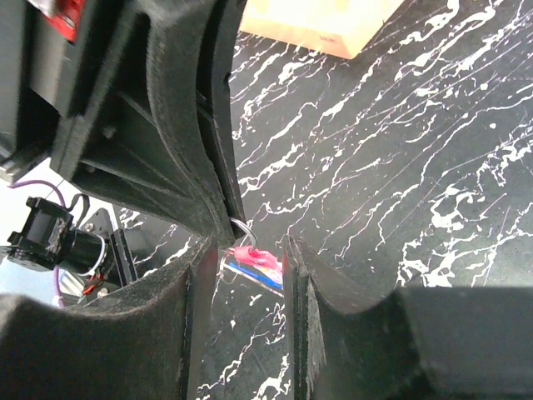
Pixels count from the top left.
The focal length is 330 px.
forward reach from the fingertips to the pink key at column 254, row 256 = 0.9 centimeters
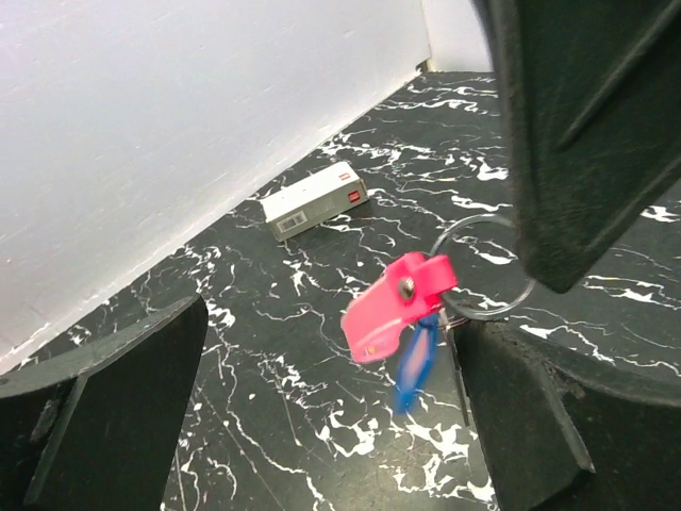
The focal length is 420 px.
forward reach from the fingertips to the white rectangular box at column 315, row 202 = 26.2 centimeters
